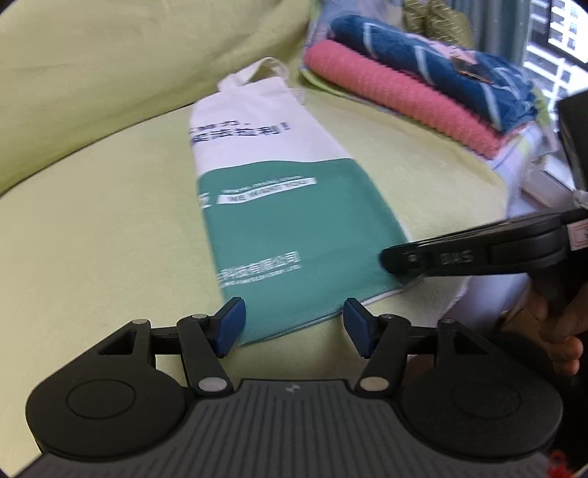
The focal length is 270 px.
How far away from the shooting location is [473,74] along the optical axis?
403mm

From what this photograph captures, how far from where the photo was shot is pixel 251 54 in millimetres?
495

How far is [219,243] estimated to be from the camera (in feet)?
0.77

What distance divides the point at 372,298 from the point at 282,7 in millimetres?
636

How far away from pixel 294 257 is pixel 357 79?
1.561 feet

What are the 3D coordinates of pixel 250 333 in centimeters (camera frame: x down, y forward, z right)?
(6.4, 18.5, -3.3)

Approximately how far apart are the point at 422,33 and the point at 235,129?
86.1cm

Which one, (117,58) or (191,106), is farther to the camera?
(191,106)

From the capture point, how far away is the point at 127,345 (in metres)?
0.08

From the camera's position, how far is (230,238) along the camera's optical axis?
0.777 ft

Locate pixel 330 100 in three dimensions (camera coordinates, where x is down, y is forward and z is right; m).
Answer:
(-0.325, 0.565, 0.077)

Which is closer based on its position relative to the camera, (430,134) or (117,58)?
(117,58)

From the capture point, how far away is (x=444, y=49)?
0.50 metres

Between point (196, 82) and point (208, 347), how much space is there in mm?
557

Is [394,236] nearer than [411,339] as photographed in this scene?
No

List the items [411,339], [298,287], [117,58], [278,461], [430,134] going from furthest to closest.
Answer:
[430,134] > [117,58] > [298,287] > [411,339] > [278,461]

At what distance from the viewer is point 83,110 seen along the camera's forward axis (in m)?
0.34

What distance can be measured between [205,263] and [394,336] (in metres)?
0.18

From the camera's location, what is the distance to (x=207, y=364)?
6.9 cm

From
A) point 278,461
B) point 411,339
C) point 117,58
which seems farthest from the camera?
point 117,58

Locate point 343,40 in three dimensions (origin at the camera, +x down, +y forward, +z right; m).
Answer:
(-0.486, 0.520, 0.112)

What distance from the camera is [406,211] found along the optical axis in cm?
30.7

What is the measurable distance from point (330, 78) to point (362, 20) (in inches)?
7.67
